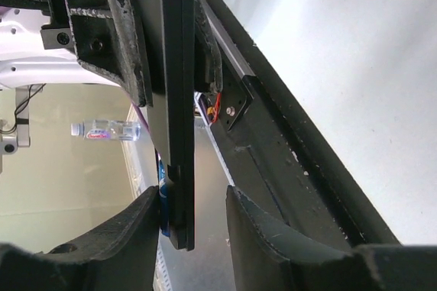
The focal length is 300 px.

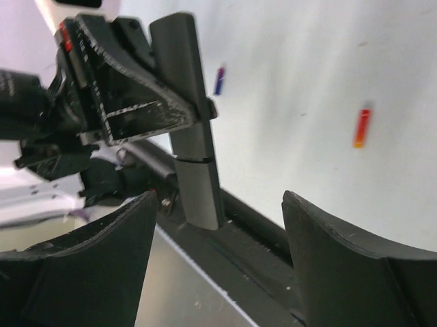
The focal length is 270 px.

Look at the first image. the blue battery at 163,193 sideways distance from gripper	1.2 centimeters to the left
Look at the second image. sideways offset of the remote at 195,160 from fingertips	1.8 centimeters to the left
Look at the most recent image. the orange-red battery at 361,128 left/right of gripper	Right
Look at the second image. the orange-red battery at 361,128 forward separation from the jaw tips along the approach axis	13.5 centimeters
